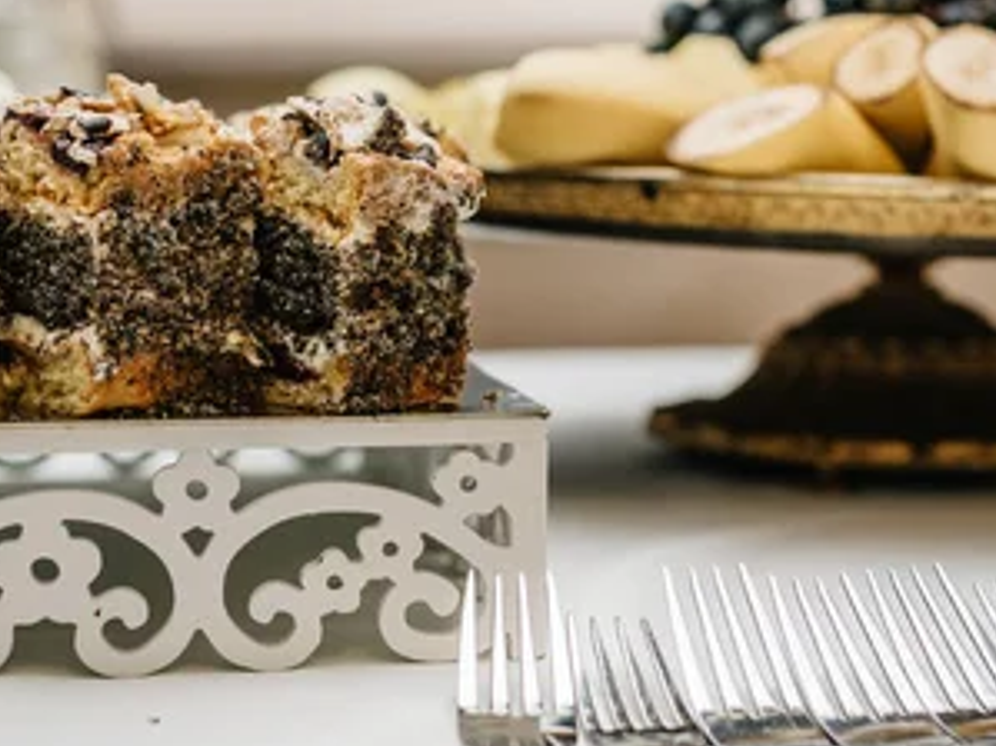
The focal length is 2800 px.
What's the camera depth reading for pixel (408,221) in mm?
623
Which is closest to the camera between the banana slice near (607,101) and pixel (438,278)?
pixel (438,278)
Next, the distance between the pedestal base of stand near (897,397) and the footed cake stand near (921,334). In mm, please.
31
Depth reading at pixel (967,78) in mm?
730
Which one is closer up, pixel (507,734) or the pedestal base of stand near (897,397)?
pixel (507,734)
